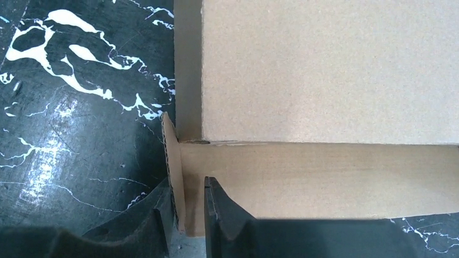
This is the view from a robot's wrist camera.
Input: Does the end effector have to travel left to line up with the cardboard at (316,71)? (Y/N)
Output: N
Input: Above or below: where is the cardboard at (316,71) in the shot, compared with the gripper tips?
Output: Above
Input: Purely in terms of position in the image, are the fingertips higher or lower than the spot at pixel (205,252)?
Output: Higher
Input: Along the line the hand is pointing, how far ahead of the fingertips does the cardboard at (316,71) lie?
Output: Approx. 0.026 m
